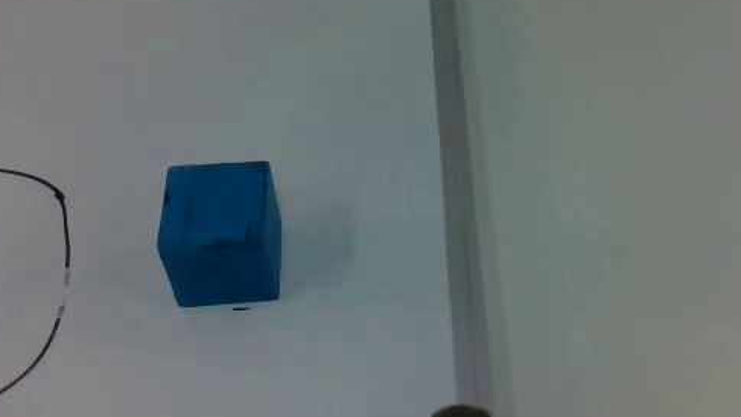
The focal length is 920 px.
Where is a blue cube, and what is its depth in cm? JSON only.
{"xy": [219, 235], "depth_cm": 41.7}
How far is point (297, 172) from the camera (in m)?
0.511
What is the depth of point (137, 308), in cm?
45.5
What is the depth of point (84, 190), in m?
0.508
